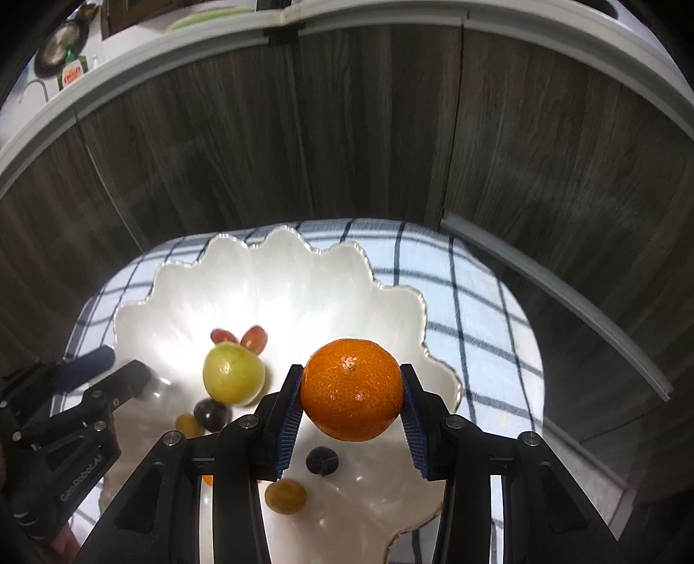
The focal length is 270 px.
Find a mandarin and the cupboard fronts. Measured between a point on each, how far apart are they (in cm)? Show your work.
Mandarin: at (350, 389), depth: about 9.0 cm
Cupboard fronts: at (347, 129), depth: about 44.1 cm
Gap across the image: about 35.7 cm
Depth gap = 44.1 - 9.0 = 35.1 cm
Distance = sqrt(gap across the image^2 + depth gap^2) = sqrt(35.7^2 + 35.1^2) = 50.1 cm
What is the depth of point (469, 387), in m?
0.192
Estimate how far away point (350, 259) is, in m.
0.198
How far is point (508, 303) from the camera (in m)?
0.242
